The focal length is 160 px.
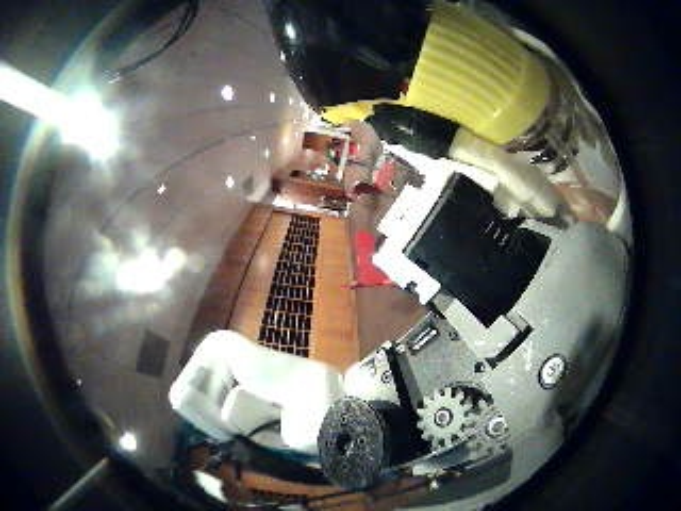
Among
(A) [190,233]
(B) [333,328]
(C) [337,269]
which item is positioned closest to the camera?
(A) [190,233]

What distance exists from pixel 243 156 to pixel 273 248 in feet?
7.232

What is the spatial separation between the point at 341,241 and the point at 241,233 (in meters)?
2.541

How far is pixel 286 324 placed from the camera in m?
2.611

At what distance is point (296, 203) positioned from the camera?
208.77 inches

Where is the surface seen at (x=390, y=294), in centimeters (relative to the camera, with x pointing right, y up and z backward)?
(65.1, -54.4, -195.2)

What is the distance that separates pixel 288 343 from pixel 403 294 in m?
2.002

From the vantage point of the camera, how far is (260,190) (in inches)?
166.70

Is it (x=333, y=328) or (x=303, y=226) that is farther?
(x=303, y=226)

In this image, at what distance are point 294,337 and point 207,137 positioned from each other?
3.601 m

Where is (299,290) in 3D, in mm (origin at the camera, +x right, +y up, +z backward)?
(-773, -766, -3093)

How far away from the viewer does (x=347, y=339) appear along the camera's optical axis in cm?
267.8

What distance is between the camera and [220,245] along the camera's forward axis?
2.881 m

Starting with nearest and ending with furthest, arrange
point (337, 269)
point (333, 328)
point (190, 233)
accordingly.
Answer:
1. point (190, 233)
2. point (333, 328)
3. point (337, 269)

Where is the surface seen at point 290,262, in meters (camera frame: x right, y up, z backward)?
(-1.046, -0.250, -3.466)

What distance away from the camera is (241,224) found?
11.875ft

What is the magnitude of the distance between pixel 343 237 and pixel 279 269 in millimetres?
1942

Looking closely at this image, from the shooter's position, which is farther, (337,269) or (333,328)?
(337,269)

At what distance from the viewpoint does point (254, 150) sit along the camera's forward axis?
10.676 ft

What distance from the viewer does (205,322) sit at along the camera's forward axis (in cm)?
214.3

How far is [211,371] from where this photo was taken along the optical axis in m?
0.171

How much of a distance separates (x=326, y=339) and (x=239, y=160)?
3953 mm

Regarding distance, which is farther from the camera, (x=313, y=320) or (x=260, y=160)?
(x=260, y=160)
